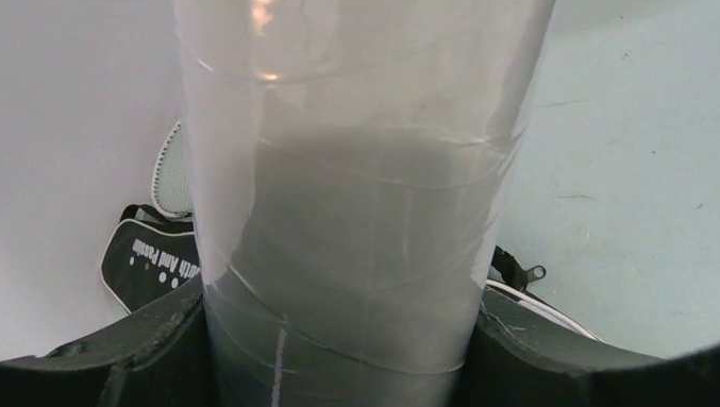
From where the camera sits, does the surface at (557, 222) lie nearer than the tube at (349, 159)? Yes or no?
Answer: no
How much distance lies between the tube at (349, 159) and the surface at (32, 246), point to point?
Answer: 0.678 meters
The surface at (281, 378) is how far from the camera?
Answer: 0.077 meters
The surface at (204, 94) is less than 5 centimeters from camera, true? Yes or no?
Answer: no
